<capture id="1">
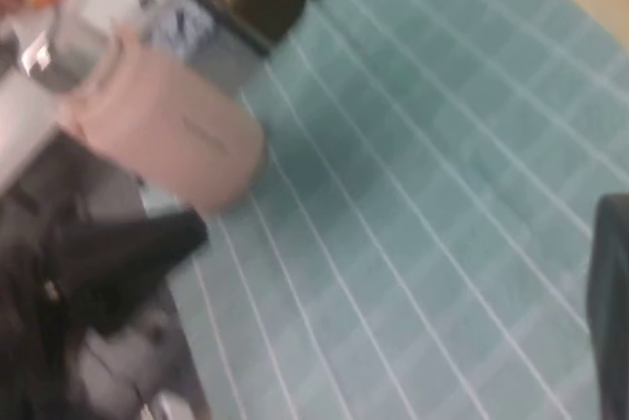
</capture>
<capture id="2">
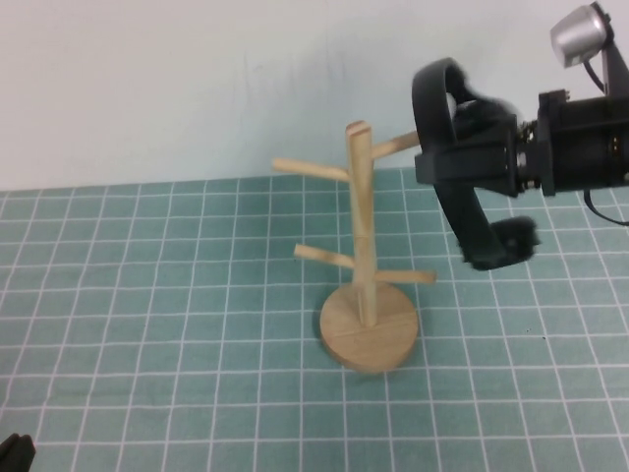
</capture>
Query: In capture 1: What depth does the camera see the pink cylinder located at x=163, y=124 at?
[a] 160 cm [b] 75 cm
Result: [b]
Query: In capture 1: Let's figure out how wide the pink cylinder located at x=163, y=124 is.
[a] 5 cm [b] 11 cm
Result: [b]
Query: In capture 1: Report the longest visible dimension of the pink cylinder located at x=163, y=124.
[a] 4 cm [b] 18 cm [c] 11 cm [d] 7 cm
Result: [b]
